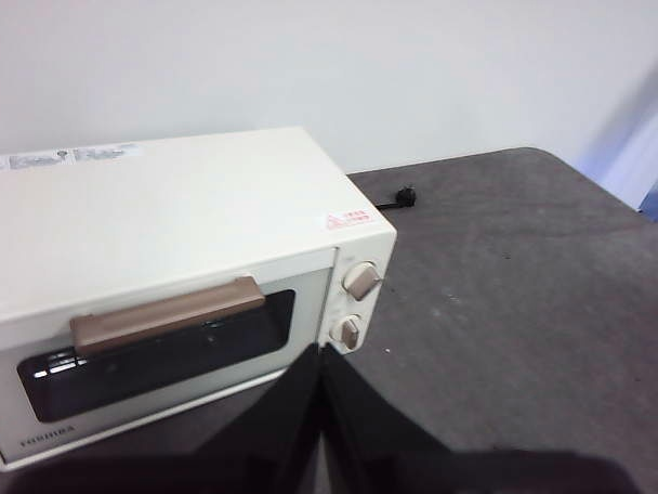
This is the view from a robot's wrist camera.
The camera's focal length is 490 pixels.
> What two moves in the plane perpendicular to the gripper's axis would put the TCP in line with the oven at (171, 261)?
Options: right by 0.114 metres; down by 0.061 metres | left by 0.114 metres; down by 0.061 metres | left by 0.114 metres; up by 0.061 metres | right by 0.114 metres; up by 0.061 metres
left by 0.114 metres; down by 0.061 metres
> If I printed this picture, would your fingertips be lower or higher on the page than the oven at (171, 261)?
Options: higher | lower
lower
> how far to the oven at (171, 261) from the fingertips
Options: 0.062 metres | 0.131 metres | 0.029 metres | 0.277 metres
0.277 metres
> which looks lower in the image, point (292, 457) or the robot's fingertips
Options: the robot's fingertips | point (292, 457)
point (292, 457)
